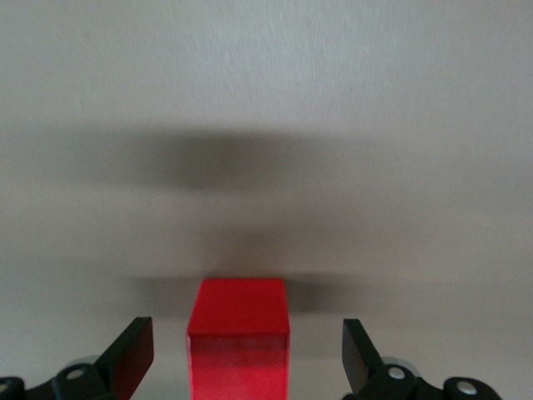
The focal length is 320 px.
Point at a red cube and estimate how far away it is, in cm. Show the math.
Position in the image: (238, 332)
Edge pixels: (186, 339), (289, 339)
Span in the image = 289 − 186 = 103 px
True span ≈ 4.5 cm
Depth = focal length × true span ÷ span in the image = 320 × 4.5 ÷ 103 = 14.0 cm
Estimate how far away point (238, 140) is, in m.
0.165
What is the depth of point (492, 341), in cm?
21.1
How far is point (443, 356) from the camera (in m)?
0.213
